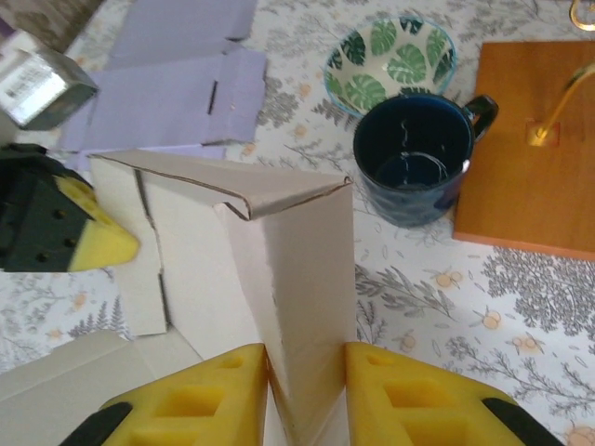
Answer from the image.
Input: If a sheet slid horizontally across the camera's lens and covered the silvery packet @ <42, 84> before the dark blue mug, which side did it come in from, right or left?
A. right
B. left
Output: B
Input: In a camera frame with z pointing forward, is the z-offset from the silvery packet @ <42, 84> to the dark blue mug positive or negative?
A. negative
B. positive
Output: B
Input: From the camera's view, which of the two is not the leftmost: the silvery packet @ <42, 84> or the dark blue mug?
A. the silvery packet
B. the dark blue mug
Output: B
